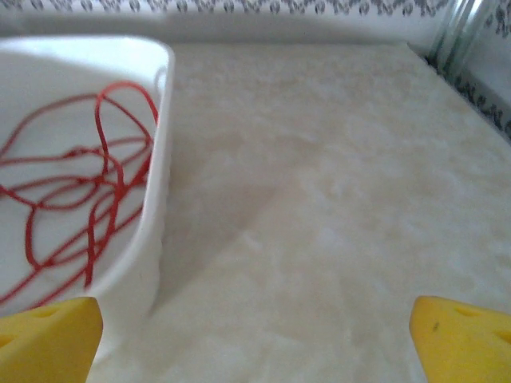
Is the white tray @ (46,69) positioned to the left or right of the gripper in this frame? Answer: Left.
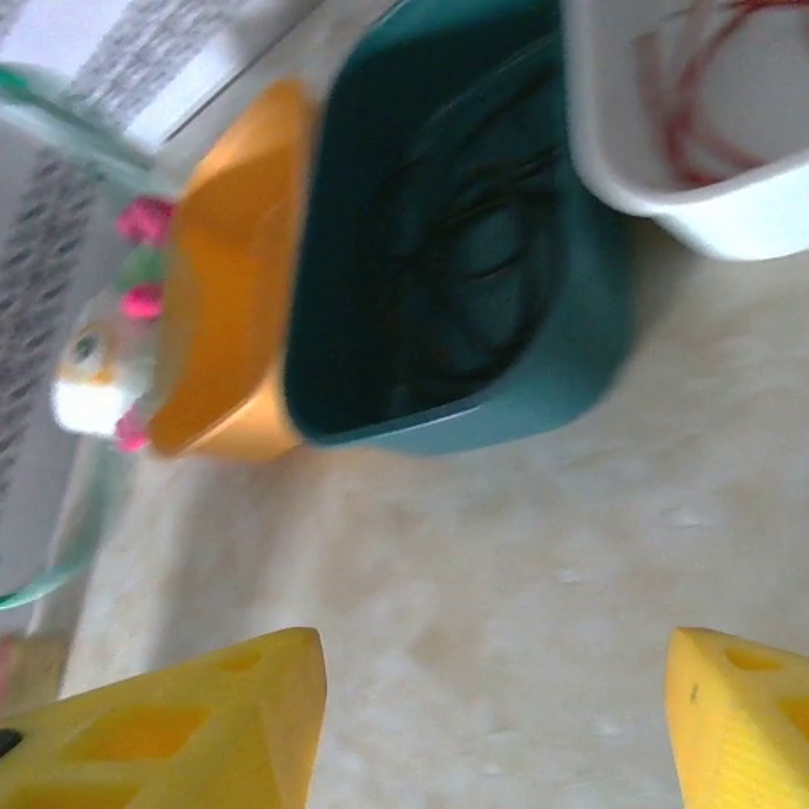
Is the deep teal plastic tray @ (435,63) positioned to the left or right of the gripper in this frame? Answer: Left.
